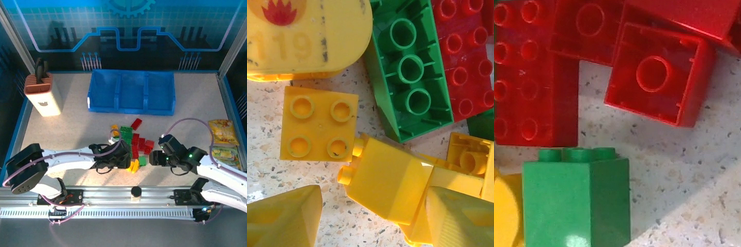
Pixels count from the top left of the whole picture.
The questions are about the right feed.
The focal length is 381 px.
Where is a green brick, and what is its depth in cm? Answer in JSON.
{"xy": [576, 205], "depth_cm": 14.0}
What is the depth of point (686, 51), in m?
0.14
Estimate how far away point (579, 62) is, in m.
0.17
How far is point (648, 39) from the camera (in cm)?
13.9
